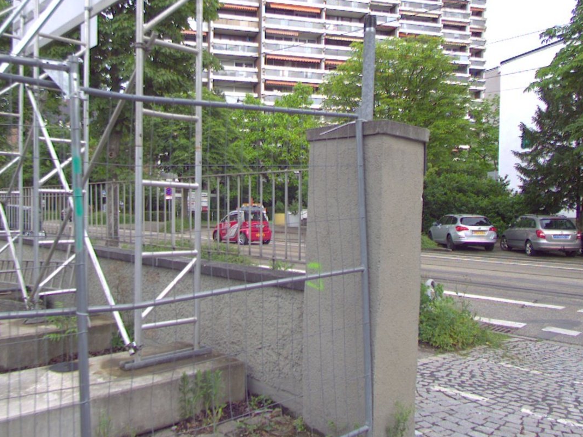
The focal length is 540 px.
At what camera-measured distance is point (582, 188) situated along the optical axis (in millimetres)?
25322

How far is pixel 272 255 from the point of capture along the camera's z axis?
424 centimetres

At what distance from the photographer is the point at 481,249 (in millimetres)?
23135

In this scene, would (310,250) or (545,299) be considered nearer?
(310,250)

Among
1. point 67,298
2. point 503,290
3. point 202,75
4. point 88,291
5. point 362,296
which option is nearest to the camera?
point 202,75

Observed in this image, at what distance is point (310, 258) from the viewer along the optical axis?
11.8ft

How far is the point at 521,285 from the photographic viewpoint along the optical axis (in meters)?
12.1

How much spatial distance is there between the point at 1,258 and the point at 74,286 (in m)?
3.38

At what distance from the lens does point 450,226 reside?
23.9m

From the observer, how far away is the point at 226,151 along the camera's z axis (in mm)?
39115

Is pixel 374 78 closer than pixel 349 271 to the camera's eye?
Yes

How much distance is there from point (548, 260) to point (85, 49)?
64.8 feet

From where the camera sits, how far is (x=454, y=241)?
23366mm

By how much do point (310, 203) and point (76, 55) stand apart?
1.91 metres

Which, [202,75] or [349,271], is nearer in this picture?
[202,75]

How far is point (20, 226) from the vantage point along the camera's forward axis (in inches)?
322

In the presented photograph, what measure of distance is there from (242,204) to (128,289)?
181 cm

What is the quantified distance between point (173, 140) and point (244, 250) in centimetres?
3748

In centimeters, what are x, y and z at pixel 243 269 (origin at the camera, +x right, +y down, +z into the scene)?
(-38, 38, 414)

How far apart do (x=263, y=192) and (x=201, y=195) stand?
488mm

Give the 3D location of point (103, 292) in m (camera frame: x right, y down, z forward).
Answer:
(-2.11, 0.80, 5.88)

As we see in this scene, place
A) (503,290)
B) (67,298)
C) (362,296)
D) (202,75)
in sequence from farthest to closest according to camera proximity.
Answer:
(503,290) > (362,296) > (67,298) > (202,75)

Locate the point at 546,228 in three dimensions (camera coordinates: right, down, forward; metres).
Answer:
(9.06, 0.32, 20.57)
